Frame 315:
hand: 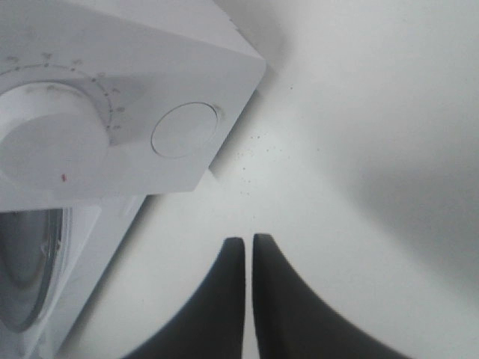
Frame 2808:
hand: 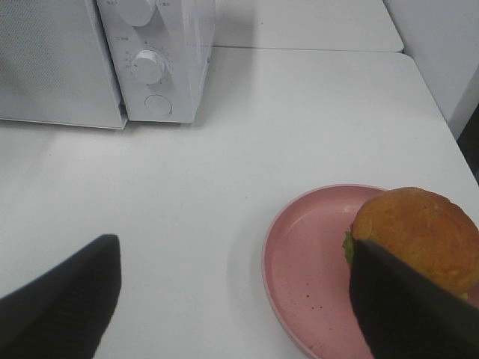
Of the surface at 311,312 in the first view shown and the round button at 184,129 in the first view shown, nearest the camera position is the surface at 311,312 in the first view shown.
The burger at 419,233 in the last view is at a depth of 29.4 centimeters.
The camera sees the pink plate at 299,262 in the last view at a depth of 38.1 centimeters.
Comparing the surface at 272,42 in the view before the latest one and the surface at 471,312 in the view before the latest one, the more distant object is the surface at 272,42 in the view before the latest one.
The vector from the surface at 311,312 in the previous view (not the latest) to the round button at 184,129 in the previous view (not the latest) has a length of 11.8 centimeters.
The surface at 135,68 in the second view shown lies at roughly 44.9 centimeters from the camera.
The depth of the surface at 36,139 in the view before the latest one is 12.4 centimeters.
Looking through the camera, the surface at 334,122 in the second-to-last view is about 17.4 centimeters away.
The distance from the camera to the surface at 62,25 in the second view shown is 43.1 centimeters.
